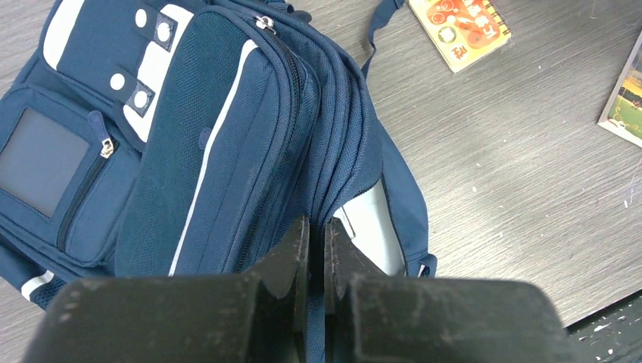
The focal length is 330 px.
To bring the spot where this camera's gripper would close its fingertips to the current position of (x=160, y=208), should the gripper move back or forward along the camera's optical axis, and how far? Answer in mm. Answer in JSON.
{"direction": "forward", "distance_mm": 31}

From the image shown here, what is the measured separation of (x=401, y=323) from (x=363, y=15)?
42.1 centimetres

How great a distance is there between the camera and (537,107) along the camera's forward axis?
1.292 ft

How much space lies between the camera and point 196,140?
0.548 feet

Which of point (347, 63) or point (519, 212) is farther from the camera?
point (519, 212)

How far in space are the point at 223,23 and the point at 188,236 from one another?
0.103 m

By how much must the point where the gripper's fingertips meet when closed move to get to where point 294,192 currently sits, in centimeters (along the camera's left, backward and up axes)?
(0.9, 0.3, 1.4)

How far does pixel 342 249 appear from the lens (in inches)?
3.98

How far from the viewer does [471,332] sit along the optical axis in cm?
3.1

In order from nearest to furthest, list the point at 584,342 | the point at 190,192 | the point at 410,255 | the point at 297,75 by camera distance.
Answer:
the point at 297,75
the point at 190,192
the point at 410,255
the point at 584,342

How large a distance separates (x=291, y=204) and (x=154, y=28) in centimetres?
22.4

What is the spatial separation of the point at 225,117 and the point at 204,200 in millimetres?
41

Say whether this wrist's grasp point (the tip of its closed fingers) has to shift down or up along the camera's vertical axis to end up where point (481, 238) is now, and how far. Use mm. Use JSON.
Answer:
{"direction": "down", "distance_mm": 48}

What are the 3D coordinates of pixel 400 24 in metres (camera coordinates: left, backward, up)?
(-0.096, -0.393, 0.190)

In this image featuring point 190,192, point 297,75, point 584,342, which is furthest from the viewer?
point 584,342

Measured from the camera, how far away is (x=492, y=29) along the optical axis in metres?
0.384

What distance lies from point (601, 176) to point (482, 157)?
5.86 inches

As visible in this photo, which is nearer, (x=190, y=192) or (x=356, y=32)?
(x=190, y=192)

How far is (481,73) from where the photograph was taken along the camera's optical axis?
394mm

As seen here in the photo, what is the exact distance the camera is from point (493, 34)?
1.260ft

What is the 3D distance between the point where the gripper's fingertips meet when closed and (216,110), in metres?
0.071

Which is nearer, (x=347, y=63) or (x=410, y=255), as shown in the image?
(x=347, y=63)

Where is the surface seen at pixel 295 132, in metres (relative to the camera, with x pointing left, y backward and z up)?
(0.011, -0.141, 0.021)

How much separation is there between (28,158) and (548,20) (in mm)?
586

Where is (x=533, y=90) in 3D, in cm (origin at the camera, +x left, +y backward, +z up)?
(-25.9, -39.5, 11.2)

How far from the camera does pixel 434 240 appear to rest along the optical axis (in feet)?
1.243

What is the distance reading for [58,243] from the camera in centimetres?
29.4
